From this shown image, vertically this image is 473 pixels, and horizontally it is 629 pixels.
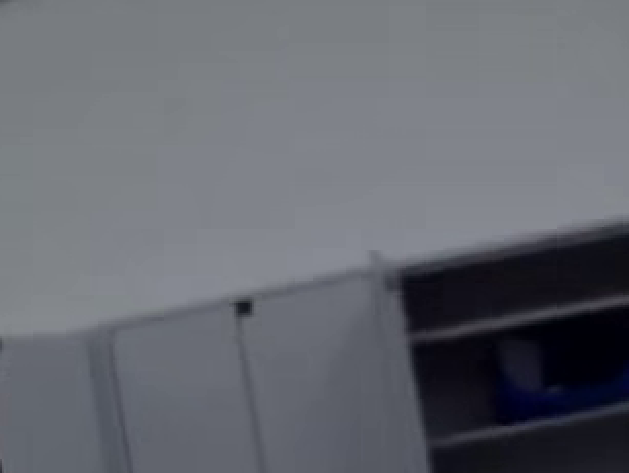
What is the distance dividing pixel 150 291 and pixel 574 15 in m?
1.905

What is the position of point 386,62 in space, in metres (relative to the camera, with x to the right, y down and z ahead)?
(0.259, -0.659, 4.214)

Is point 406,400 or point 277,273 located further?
point 277,273

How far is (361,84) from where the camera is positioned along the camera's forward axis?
421.0 cm

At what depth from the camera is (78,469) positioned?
3564mm

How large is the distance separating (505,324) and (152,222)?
139.8 cm

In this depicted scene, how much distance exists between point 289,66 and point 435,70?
554mm

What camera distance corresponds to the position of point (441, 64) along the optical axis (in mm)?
4182

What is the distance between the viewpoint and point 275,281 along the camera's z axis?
4.110 meters

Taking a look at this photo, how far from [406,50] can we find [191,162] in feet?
2.994

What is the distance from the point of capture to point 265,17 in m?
4.325

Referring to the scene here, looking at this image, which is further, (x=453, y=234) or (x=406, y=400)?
(x=453, y=234)

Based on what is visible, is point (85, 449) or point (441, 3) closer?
point (85, 449)

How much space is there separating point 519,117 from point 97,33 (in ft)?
5.675

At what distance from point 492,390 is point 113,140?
174.9cm

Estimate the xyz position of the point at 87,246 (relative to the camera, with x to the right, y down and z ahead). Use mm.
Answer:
(-882, 25, 4238)

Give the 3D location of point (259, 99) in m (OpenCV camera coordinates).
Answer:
(-0.219, -0.523, 4.255)

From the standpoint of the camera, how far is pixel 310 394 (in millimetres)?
3591

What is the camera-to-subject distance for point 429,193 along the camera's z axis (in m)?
4.095

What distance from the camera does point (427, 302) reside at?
3.876 metres

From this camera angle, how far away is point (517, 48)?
4154mm
